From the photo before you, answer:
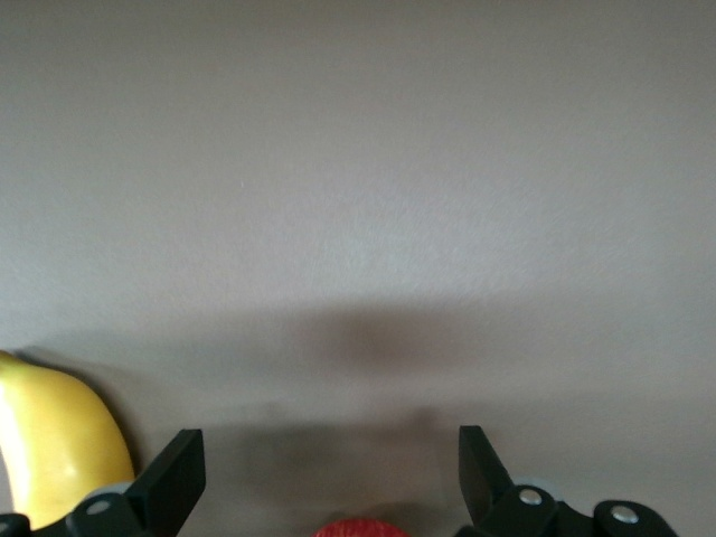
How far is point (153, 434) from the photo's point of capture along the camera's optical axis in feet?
0.655

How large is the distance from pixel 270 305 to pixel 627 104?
185 millimetres

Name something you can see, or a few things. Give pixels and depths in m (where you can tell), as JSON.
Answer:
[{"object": "apple", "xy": [360, 528]}, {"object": "banana", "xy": [56, 449], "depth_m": 0.177}]

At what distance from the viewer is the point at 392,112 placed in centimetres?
19.9

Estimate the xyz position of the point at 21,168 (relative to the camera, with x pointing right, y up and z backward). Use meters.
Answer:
(-0.165, 0.051, -0.209)

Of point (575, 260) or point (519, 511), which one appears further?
point (575, 260)

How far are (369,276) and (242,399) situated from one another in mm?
81

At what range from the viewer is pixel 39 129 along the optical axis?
210 millimetres

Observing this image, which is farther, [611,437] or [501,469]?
[611,437]

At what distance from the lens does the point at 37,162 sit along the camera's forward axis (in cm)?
20.9

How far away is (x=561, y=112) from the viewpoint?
0.639 feet

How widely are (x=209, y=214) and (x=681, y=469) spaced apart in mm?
237

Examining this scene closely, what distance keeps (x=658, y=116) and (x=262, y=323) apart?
201 mm

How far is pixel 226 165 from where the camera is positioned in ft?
0.666

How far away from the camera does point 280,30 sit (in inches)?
8.05

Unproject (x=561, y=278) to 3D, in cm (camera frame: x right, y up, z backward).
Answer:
(8.8, -0.2, -19.1)

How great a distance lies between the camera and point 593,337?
0.189 metres

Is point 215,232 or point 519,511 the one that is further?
point 215,232
